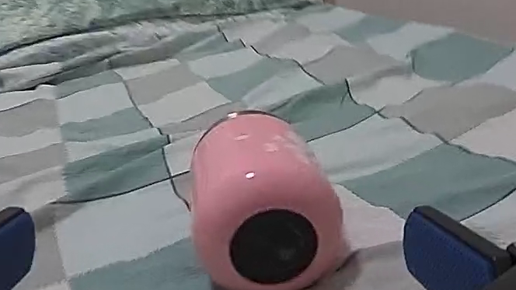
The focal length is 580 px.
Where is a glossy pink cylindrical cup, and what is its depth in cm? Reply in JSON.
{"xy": [263, 219], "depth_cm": 28.5}
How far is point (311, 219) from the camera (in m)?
0.287
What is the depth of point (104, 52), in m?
0.950
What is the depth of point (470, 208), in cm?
32.9
